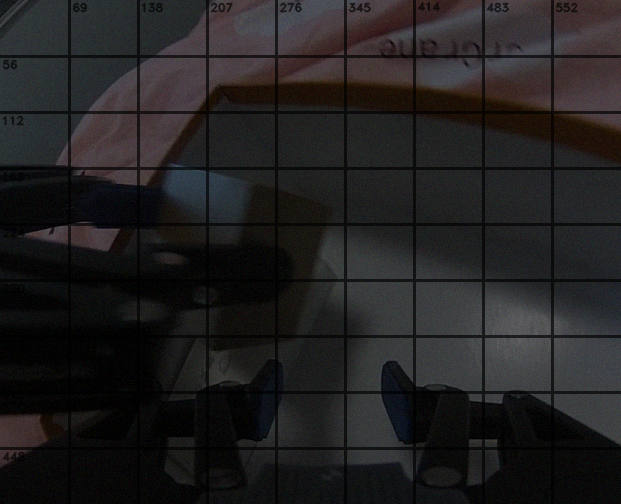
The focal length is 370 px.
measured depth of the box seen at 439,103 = 0.14 m
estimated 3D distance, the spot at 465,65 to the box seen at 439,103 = 0.18 m
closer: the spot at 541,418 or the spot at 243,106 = the spot at 541,418
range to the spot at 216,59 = 0.36 m
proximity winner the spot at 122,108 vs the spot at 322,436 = the spot at 322,436
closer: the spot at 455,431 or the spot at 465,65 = the spot at 455,431
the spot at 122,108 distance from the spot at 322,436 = 0.42 m
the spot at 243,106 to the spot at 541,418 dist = 0.22 m
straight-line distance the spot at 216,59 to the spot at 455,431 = 0.41 m
